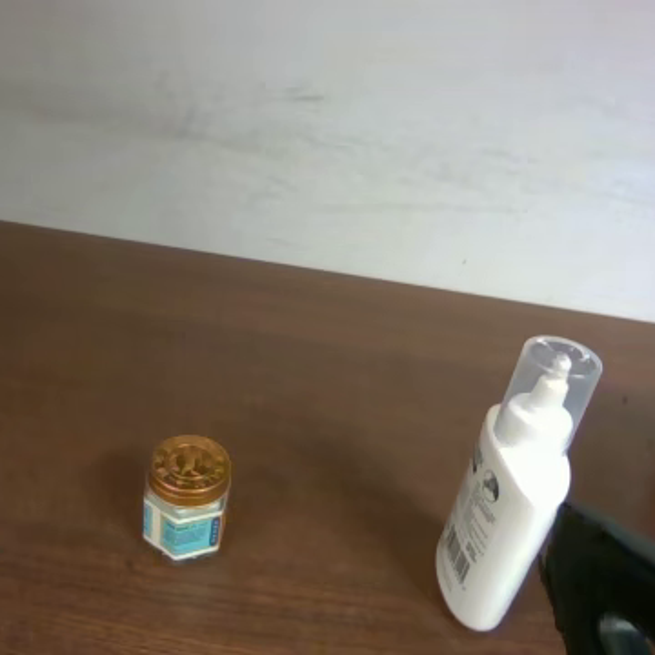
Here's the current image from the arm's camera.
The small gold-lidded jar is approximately 4 cm in width.
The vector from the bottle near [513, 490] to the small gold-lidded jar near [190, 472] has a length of 14 cm.
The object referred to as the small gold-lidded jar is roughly 6 cm long.
